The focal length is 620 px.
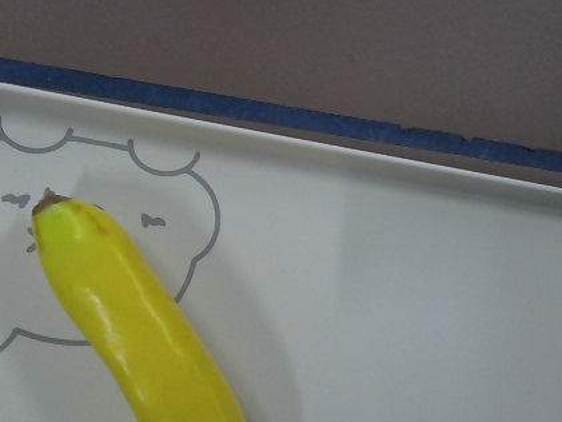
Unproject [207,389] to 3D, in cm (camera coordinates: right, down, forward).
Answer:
(-2.6, 6.2, 22.0)

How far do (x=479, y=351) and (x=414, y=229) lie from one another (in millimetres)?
57

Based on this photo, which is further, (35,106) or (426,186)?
(426,186)

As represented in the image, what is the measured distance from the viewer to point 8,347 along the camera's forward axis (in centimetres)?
23.4

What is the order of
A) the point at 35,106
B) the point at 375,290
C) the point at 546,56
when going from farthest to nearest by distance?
the point at 546,56 > the point at 375,290 > the point at 35,106

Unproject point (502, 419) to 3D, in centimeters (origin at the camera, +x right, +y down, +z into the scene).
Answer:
(9.1, 8.6, 26.4)

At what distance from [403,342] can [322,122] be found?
9.7cm

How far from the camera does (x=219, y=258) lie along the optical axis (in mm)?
248

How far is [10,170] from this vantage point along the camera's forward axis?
23.9 cm

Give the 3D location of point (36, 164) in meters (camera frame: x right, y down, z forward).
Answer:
(-0.096, -0.018, 0.240)

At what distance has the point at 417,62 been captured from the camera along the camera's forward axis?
0.891 feet

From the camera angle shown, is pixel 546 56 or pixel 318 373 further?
pixel 546 56

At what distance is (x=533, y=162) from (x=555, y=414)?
0.351 feet

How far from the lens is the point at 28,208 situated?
239 mm

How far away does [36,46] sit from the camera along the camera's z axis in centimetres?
24.4

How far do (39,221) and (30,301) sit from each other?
0.122ft

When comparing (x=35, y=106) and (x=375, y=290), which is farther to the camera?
(x=375, y=290)

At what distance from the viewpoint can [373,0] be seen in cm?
27.0

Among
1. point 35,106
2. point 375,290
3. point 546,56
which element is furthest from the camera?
point 546,56

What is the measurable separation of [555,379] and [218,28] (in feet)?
0.673

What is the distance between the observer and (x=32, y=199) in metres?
0.239

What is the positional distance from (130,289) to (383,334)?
10.5 cm

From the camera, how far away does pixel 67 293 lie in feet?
0.706
